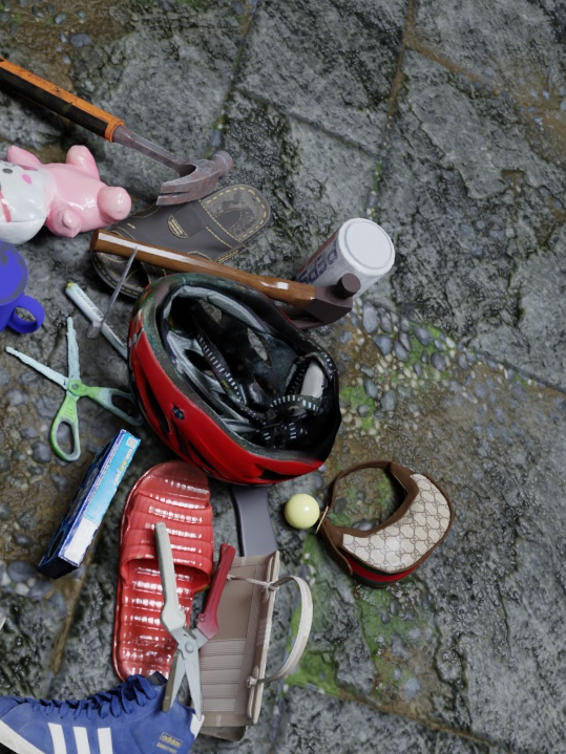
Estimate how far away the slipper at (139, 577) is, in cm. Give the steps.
Edges: (175, 460), (158, 673)
Physical size across the line of sight ≈ 22.3 cm
Size in the image = √((175 − 158)² + (673 − 460)²) = 214 px
Focal length ≈ 960 px
Depth = focal length × physical size ÷ size in the image = 960 × 22.3 ÷ 214 = 100.0 cm
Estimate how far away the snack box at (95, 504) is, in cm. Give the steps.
Edges: (129, 432), (52, 578)
Physical size across the line of sight ≈ 16.8 cm
Size in the image = √((129 − 52)² + (578 − 432)²) = 165 px
Depth = focal length × physical size ÷ size in the image = 960 × 16.8 ÷ 165 = 97.7 cm
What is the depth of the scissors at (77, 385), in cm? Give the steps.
Edges: (8, 346), (65, 460)
Physical size across the line of sight ≈ 14.2 cm
Size in the image = √((65 − 8)² + (460 − 346)²) = 127 px
Depth = focal length × physical size ÷ size in the image = 960 × 14.2 ÷ 127 = 107.3 cm
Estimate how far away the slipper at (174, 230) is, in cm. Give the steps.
Edges: (94, 270), (268, 204)
Physical size across the line of sight ≈ 22.5 cm
Size in the image = √((268 − 94)² + (270 − 204)²) = 186 px
Depth = focal length × physical size ÷ size in the image = 960 × 22.5 ÷ 186 = 116.1 cm
